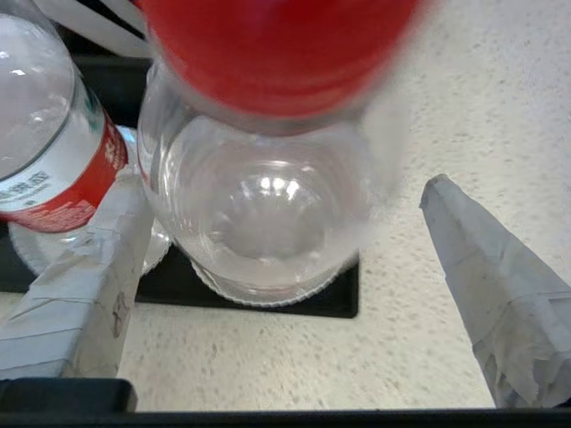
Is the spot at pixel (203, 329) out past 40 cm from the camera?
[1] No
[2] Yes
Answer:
1
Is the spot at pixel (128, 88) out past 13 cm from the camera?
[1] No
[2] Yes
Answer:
2
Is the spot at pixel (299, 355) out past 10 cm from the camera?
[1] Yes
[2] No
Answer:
1
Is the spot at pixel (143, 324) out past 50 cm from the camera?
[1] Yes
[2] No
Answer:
2
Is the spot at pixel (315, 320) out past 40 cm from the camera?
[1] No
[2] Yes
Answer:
1
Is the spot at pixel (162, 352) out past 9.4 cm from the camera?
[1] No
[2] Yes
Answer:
2
